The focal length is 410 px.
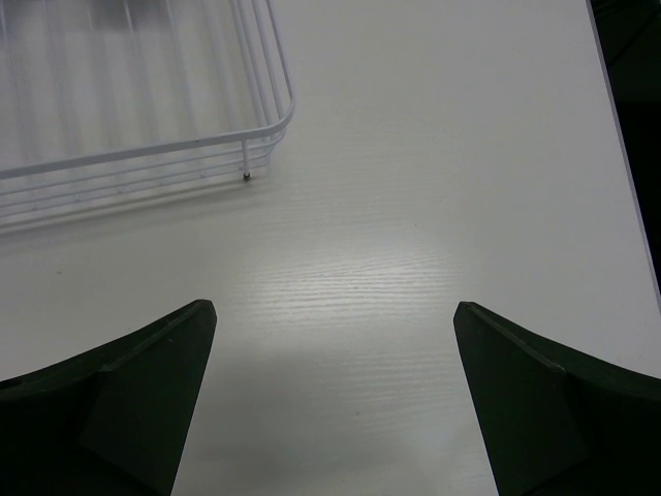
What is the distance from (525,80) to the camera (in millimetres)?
391

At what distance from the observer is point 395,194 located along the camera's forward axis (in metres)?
0.35

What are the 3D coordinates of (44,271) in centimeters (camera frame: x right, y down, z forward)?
(-21.6, 1.4, 29.6)

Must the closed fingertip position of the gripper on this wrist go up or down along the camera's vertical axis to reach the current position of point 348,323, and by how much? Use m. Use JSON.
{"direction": "down", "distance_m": 0.034}

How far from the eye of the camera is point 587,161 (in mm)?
384

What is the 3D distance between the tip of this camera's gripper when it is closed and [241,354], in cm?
18.0

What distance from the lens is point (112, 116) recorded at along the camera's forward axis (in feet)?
1.07

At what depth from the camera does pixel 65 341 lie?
28.9cm

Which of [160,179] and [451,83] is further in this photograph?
[451,83]

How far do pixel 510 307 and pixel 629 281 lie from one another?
12.3 cm

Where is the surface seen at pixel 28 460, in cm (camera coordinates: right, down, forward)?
(-4.8, 3.2, 6.2)

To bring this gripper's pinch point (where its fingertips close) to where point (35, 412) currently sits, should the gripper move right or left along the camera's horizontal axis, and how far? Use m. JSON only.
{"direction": "left", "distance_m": 0.045}

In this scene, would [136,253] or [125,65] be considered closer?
[136,253]

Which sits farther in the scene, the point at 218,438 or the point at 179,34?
the point at 179,34

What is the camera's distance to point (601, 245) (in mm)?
369

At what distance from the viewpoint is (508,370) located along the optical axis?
103mm

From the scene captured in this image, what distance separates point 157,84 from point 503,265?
0.33 metres

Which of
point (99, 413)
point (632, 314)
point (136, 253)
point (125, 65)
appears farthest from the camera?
point (632, 314)

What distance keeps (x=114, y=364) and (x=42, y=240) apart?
0.906 feet

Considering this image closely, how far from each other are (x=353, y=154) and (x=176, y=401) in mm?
272

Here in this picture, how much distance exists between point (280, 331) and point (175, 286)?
8.7 centimetres

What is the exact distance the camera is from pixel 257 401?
30.0 centimetres

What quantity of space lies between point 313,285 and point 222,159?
127 mm

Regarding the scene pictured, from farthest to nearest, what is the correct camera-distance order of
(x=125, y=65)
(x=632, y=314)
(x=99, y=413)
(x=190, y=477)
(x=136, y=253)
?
(x=632, y=314)
(x=125, y=65)
(x=136, y=253)
(x=190, y=477)
(x=99, y=413)

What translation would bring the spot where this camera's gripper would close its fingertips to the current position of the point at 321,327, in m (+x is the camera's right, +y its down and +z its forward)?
(-0.010, 0.036, 0.169)

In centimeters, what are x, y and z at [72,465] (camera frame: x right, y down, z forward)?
(-4.7, 3.8, 7.2)

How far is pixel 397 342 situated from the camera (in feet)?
1.06
